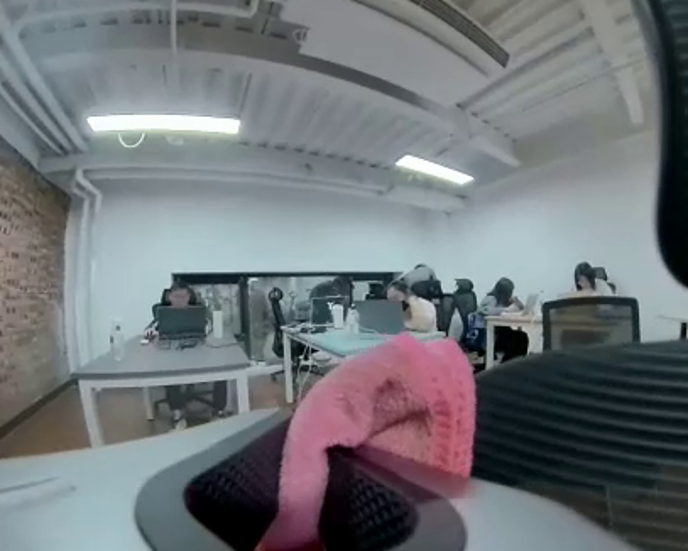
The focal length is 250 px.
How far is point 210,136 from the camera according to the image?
2417mm

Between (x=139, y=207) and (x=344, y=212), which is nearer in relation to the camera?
(x=139, y=207)

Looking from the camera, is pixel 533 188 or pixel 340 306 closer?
pixel 340 306

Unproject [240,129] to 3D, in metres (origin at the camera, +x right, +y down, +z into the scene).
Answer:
(-1.141, -1.714, 2.570)

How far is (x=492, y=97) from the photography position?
2216 millimetres

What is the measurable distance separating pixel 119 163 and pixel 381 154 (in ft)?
10.690

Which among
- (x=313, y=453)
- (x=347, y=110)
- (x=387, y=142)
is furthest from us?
(x=387, y=142)

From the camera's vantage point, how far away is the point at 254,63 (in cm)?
141.0

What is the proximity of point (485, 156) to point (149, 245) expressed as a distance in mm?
4715

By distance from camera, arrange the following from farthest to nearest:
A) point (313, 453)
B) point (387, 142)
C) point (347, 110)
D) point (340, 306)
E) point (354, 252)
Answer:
point (354, 252), point (387, 142), point (347, 110), point (340, 306), point (313, 453)

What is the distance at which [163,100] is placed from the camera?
1.812 m

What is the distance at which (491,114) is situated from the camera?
8.238 ft

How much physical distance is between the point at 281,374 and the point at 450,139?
3720 millimetres

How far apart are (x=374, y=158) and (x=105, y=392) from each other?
4590 millimetres

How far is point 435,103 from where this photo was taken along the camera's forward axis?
2.223m

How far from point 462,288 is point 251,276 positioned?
264.8 centimetres

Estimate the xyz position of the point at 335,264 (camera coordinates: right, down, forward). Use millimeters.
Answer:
(-122, -164, 3753)

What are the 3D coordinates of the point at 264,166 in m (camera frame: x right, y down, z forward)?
(-0.873, -1.252, 2.678)

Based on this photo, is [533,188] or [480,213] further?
[480,213]

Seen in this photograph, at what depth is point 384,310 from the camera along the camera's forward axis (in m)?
1.603

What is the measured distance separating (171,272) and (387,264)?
3209mm

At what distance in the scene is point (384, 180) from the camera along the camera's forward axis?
3.480 meters

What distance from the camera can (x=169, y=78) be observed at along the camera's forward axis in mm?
1551
